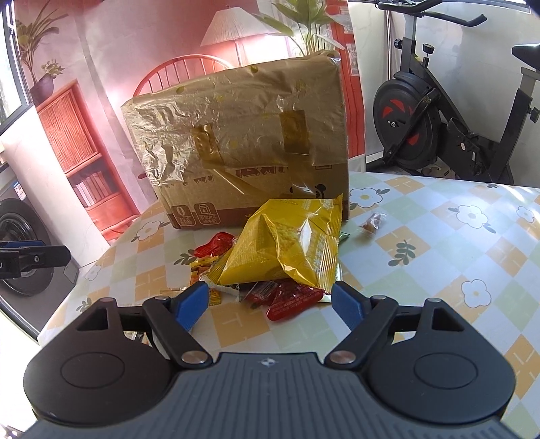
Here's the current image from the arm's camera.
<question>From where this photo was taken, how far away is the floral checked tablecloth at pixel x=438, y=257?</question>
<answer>25.5 centimetres</answer>
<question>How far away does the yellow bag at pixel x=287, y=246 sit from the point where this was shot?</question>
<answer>22.0 centimetres</answer>
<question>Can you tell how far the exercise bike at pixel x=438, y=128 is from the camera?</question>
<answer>87.6 centimetres</answer>
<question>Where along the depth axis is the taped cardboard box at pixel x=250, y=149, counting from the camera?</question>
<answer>29.6 centimetres</answer>
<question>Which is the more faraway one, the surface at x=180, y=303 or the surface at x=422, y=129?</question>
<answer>the surface at x=422, y=129</answer>
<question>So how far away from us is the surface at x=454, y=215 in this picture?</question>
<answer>29.7 centimetres</answer>
